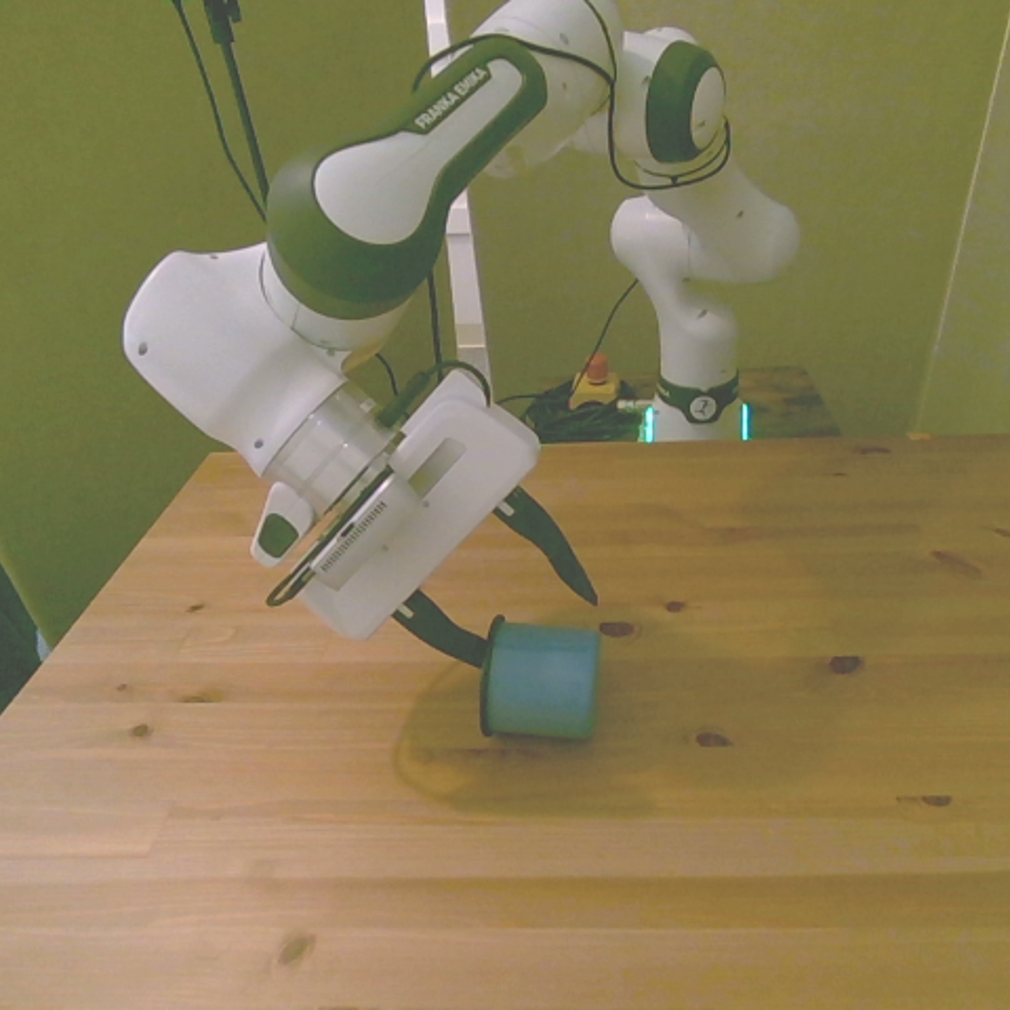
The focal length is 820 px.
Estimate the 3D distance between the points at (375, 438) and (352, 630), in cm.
14.6
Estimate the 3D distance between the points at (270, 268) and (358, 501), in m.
0.154
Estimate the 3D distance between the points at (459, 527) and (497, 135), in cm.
26.2
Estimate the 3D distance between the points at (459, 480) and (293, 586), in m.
0.141
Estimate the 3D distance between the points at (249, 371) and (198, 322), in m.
0.040
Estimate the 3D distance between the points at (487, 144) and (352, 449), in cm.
21.8
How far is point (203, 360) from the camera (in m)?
0.492
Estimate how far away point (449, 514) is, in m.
0.545
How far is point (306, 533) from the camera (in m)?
0.542
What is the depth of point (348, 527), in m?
0.554
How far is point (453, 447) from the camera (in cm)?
53.1
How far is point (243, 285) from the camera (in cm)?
52.9
